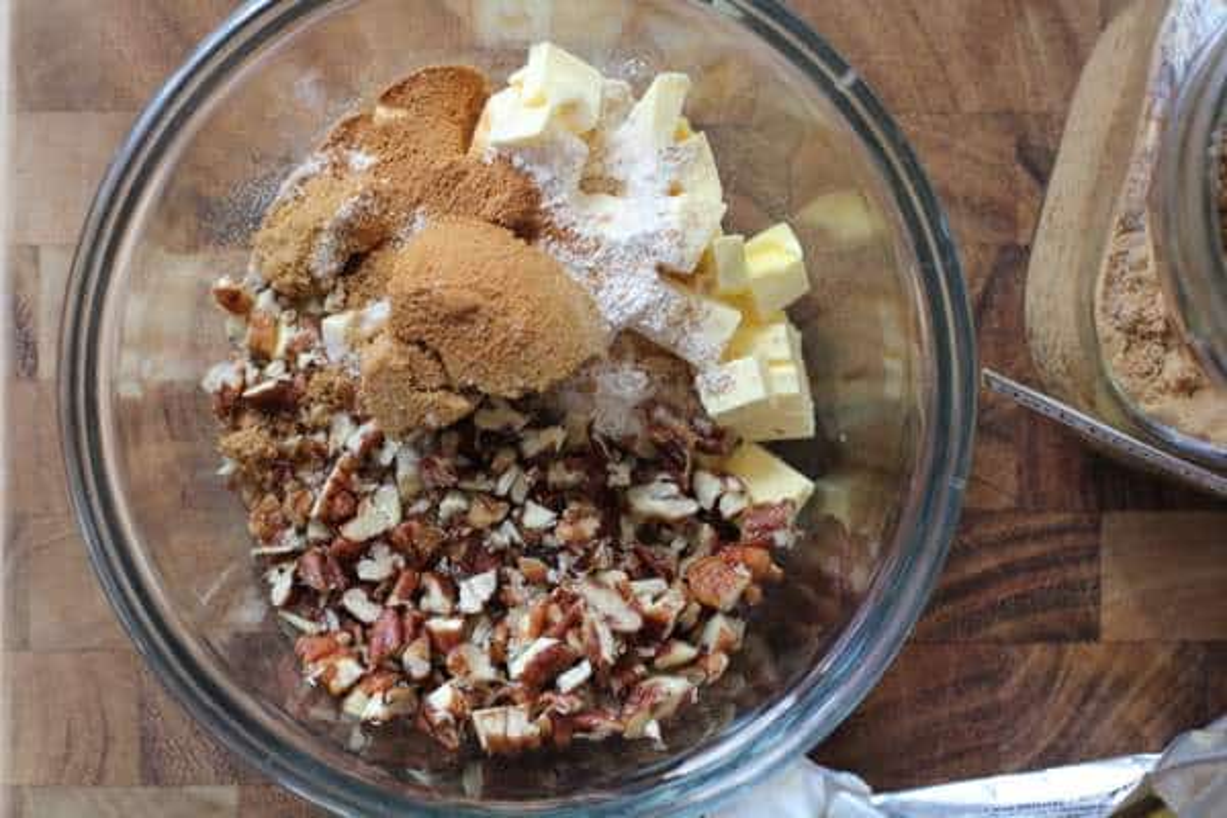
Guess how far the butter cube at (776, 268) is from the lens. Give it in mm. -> roughly 496 mm
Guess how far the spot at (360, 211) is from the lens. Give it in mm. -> roughly 488 mm
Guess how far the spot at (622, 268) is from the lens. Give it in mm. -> roughly 482 mm
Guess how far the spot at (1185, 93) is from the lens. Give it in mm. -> roughly 457 mm
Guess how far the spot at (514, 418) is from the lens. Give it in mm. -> roughly 498 mm
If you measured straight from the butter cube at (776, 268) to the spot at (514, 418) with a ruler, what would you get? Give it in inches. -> roughly 2.7 in
